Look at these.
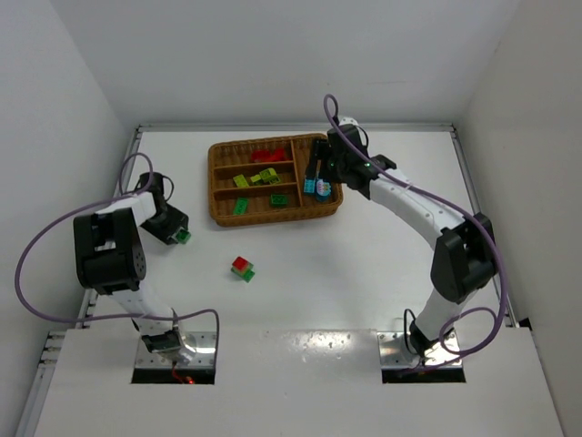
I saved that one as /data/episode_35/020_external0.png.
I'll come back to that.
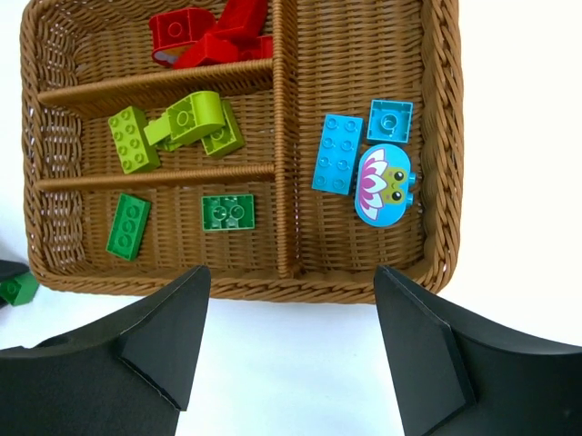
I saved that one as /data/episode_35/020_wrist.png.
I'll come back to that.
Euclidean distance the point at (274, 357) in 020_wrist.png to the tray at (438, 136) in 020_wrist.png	9.6 in
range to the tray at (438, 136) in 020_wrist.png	9.6 in
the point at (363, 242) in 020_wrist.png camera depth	12.2 in
